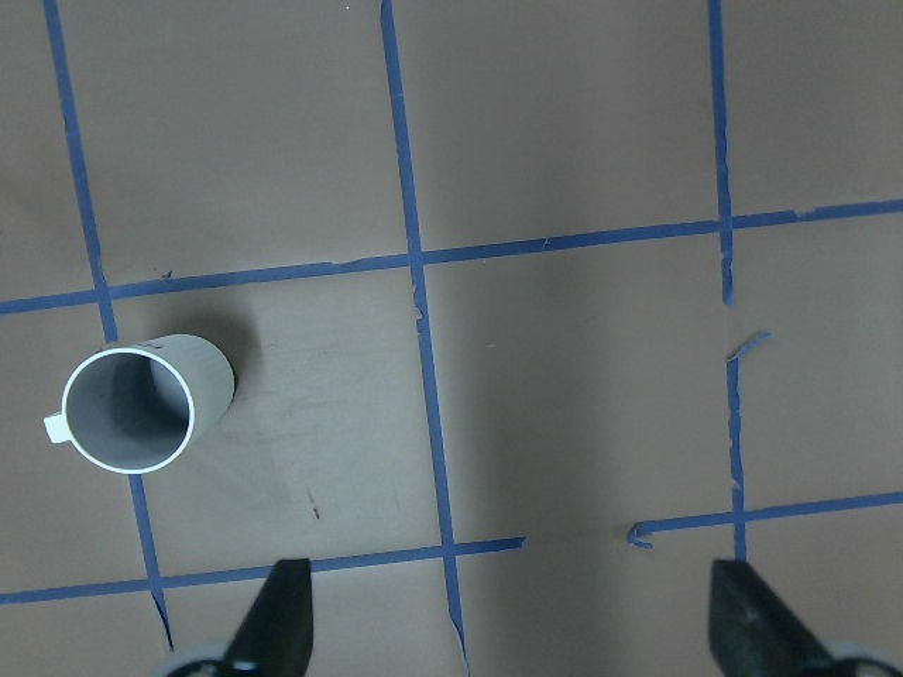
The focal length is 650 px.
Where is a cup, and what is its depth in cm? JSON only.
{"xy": [138, 401], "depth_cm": 50.2}
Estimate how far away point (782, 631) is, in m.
0.115
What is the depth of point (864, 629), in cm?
55.7
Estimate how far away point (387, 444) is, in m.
0.523
